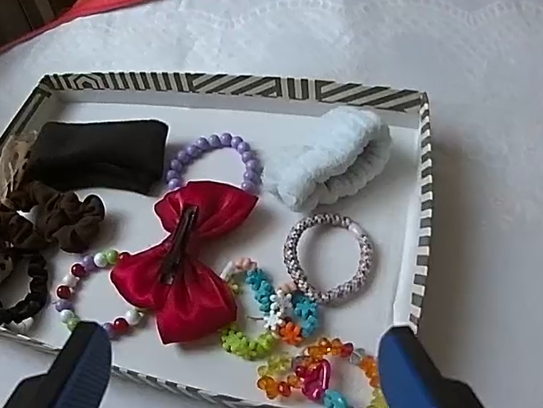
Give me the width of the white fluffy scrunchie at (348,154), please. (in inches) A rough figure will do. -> About 2 inches, judging by the image.
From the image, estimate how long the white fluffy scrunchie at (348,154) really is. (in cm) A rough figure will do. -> 8 centimetres, roughly.
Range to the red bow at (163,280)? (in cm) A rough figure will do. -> It's roughly 29 centimetres from the lens.
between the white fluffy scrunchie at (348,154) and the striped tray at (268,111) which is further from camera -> That's the striped tray.
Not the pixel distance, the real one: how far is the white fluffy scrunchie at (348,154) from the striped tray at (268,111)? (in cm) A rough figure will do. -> About 10 centimetres.
